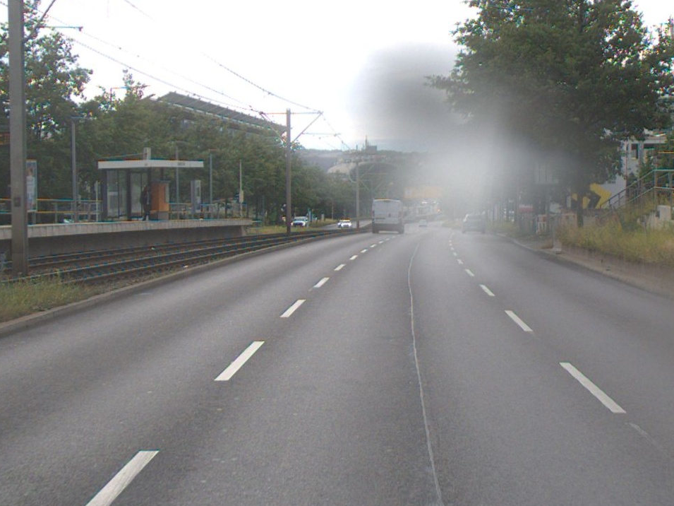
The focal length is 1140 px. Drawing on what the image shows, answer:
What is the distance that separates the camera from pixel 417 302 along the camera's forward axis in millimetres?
19785

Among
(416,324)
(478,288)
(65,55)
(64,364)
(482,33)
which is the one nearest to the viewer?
(64,364)

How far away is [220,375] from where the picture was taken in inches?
438

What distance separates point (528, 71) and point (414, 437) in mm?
38220

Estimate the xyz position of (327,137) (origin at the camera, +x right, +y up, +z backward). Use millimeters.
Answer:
(-546, 6671, -69119)

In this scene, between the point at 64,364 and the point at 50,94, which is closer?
the point at 64,364

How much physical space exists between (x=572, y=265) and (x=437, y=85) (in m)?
37.3

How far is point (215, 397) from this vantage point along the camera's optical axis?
974 cm

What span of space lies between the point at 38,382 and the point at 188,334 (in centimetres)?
420

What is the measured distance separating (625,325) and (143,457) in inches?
404

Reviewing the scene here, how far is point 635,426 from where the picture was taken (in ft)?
28.0

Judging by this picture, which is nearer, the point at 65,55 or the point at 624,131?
the point at 624,131

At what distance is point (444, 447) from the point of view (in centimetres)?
770

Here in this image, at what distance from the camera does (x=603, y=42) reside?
135 feet

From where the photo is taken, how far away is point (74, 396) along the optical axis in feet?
32.4

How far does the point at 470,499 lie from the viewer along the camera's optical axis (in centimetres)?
642

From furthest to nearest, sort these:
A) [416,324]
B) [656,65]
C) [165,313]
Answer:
[656,65], [165,313], [416,324]

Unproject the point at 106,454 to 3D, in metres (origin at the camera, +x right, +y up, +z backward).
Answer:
(-1.50, -1.25, -7.62)

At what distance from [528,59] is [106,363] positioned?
114 feet

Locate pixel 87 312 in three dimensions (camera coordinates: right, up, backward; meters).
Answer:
(-3.61, -0.81, -16.93)

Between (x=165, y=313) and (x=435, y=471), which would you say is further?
(x=165, y=313)

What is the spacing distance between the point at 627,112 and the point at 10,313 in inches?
1271

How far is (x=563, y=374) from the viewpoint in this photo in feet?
37.0
